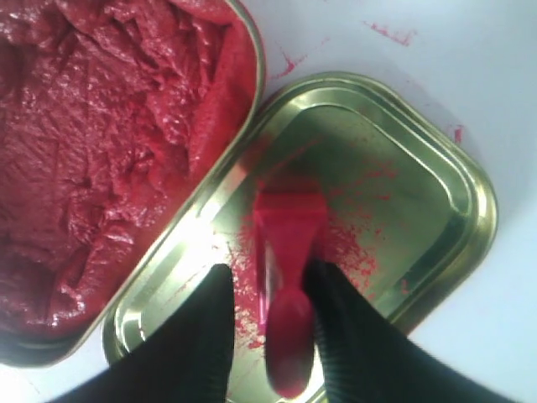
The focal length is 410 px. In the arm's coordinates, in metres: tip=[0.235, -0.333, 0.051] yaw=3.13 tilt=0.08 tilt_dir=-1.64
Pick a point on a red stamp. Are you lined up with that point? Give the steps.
Red stamp: at (287, 243)
Going straight down, the gripper lands at: (273, 293)
Gap right in the picture ≈ 0.004 m
Gap up in the picture ≈ 0.018 m
Picture right, in the arm's axes = (cos(yaw), sin(yaw)) = (cos(3.13), sin(3.13)) = (-1.000, 0.012)
Picture up, in the arm's axes = (-sin(yaw), cos(yaw)) = (-0.012, -1.000)
Move = gap right · picture right + gap up · picture up = 0.004 · (-1.000, 0.012) + 0.018 · (-0.012, -1.000) = (-0.004, -0.018) m
Goal = tip + move = (0.235, -0.333) + (-0.004, -0.018) = (0.231, -0.351) m
Distance to move = √((-0.004)² + (-0.018)²) = 0.018 m
Lined up (within 0.02 m)? 0.018 < 0.02, so yes
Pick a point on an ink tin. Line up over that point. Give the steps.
Ink tin: at (256, 68)
Going straight down, the gripper lands at: (273, 293)
Gap right in the picture ≈ -0.005 m
Gap up in the picture ≈ 0.063 m
Picture right, in the arm's axes = (cos(yaw), sin(yaw)) = (cos(3.13), sin(3.13)) = (-1.000, 0.012)
Picture up, in the arm's axes = (-sin(yaw), cos(yaw)) = (-0.012, -1.000)
Move = gap right · picture right + gap up · picture up = -0.005 · (-1.000, 0.012) + 0.063 · (-0.012, -1.000) = (0.004, -0.063) m
Goal = tip + move = (0.235, -0.333) + (0.004, -0.063) = (0.239, -0.396) m
Distance to move = √(0.004² + (-0.063)²) = 0.063 m
Already lined up (within 0.02 m)? 0.063 ≥ 0.02, so no
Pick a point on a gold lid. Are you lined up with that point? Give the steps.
Gold lid: at (419, 193)
Going straight down, the gripper lands at: (273, 293)
Gap right in the picture ≈ 0.048 m
Gap up in the picture ≈ 0.024 m
Picture right, in the arm's axes = (cos(yaw), sin(yaw)) = (cos(3.13), sin(3.13)) = (-1.000, 0.012)
Picture up, in the arm's axes = (-sin(yaw), cos(yaw)) = (-0.012, -1.000)
Move = gap right · picture right + gap up · picture up = 0.048 · (-1.000, 0.012) + 0.024 · (-0.012, -1.000) = (-0.048, -0.023) m
Goal = tip + move = (0.235, -0.333) + (-0.048, -0.023) = (0.187, -0.356) m
Distance to move = √((-0.048)² + (-0.023)²) = 0.053 m
Lined up (within 0.02 m)? 0.053 ≥ 0.02, so no
